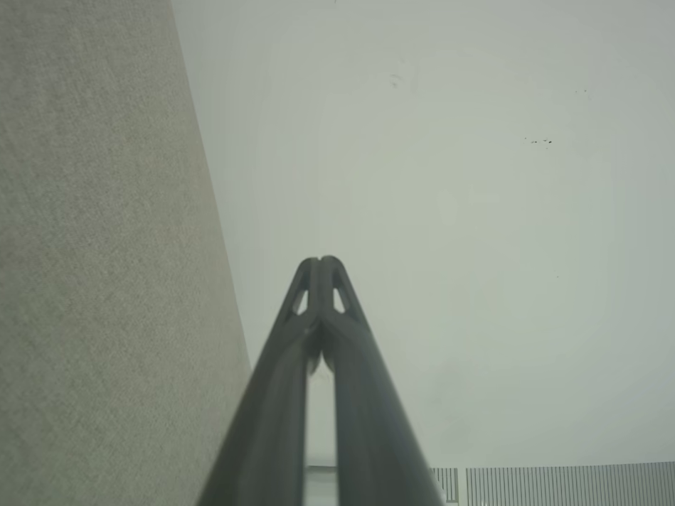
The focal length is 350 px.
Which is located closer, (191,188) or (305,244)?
(191,188)

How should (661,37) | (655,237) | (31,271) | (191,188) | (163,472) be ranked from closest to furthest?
(31,271)
(163,472)
(191,188)
(661,37)
(655,237)

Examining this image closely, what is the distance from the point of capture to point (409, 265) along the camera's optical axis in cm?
73.4

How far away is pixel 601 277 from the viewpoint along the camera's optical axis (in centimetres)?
71.8

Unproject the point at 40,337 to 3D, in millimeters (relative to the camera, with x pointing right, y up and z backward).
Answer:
(-140, -40, -160)

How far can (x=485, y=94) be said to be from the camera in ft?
1.791

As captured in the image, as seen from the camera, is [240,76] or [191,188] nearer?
[191,188]

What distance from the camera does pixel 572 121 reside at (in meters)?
0.566

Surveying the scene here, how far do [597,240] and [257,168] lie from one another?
68.9 centimetres

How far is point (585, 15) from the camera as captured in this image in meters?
0.476

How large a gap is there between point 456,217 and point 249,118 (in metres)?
0.417

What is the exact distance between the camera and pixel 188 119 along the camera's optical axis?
1.127ft

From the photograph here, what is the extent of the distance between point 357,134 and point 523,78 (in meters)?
0.273

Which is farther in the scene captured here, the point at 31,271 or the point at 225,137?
the point at 225,137

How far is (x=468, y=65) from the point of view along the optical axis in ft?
1.710

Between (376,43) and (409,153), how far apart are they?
0.180 m

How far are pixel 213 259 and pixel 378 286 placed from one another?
435 mm

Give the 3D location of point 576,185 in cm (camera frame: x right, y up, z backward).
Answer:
(44.0, 12.4, -63.2)

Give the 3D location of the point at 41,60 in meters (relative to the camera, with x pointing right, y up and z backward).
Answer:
(-0.141, 0.092, -0.156)

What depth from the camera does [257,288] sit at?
75.9 cm

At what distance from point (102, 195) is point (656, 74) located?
75.6 cm

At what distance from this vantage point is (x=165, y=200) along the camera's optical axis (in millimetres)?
281

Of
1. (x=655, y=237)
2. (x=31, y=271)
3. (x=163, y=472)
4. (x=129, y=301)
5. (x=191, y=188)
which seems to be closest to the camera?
(x=31, y=271)
